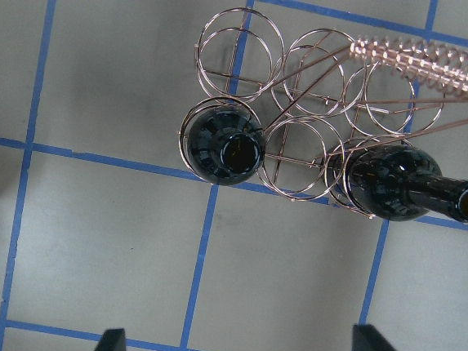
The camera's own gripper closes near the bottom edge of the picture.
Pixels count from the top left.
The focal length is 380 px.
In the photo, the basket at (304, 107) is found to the right of the gripper.
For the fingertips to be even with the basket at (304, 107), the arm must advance 13.6 inches.
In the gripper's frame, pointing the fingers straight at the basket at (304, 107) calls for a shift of 4.4 inches to the right and 5.6 inches up.
